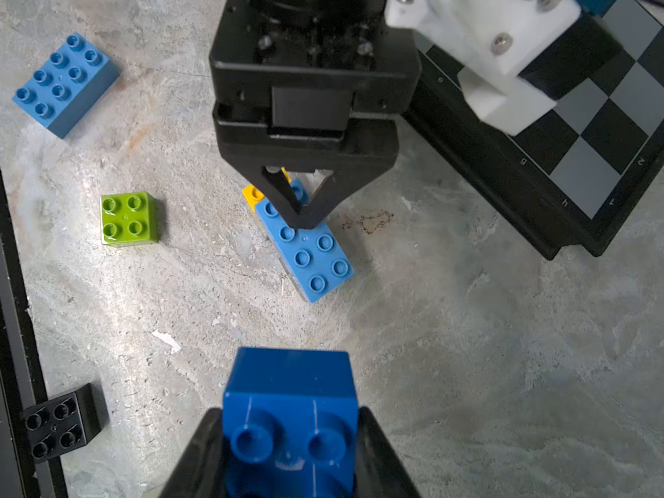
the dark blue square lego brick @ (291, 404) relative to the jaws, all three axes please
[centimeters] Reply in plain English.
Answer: Approximately 0.1 centimetres to the right, 2.1 centimetres up and 1.0 centimetres back.
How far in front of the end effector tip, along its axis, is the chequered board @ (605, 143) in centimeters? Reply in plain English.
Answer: 18.6 centimetres more.
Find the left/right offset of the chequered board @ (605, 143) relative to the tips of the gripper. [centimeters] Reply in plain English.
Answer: It comes to 23.2 centimetres to the right.
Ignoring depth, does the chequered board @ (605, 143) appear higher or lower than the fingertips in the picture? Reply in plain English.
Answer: In the picture, the chequered board @ (605, 143) appears higher than the fingertips.
